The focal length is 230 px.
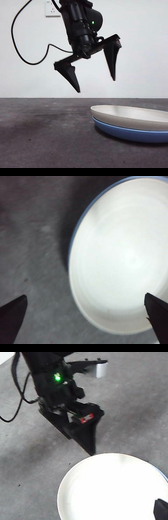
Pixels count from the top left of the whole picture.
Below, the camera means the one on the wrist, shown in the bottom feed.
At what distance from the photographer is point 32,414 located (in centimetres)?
66.0

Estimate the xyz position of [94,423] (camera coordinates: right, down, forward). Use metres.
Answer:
(0.016, -0.020, 0.373)

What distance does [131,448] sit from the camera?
1.710ft

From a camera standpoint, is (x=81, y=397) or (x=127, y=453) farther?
(x=127, y=453)

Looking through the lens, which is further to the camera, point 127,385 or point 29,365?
point 127,385

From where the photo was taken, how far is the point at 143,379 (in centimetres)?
68.8

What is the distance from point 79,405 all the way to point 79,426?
3.1 cm

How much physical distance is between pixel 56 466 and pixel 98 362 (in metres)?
0.25

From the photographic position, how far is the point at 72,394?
14.01 inches

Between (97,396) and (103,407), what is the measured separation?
53 mm

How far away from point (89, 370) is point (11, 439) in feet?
1.06

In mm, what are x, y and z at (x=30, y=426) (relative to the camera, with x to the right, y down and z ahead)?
(-145, -25, 625)

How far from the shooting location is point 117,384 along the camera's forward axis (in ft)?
2.27

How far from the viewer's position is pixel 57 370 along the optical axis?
1.096ft

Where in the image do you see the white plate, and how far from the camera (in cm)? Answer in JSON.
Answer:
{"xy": [115, 504], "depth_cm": 42.9}

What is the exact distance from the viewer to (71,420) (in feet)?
1.24

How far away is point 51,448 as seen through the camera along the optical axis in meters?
0.56
